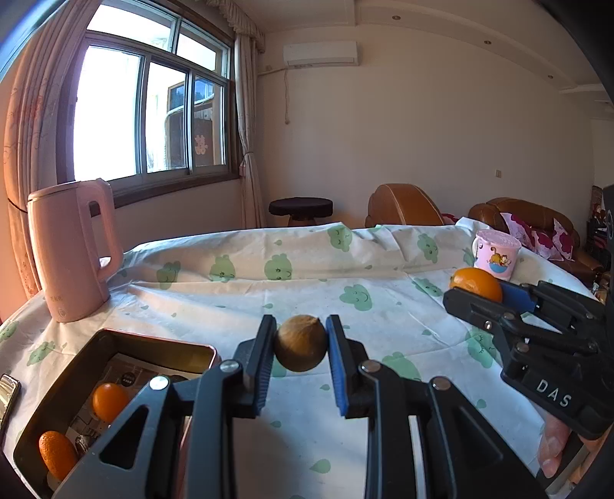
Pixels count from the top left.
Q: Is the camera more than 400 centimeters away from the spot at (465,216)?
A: no
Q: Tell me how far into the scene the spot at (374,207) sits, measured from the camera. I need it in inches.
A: 74 inches
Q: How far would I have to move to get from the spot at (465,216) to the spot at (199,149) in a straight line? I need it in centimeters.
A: 282 centimeters
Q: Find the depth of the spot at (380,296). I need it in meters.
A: 0.32 meters
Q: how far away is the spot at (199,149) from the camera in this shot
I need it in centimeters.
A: 174 centimeters
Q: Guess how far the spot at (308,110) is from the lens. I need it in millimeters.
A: 2131 millimeters
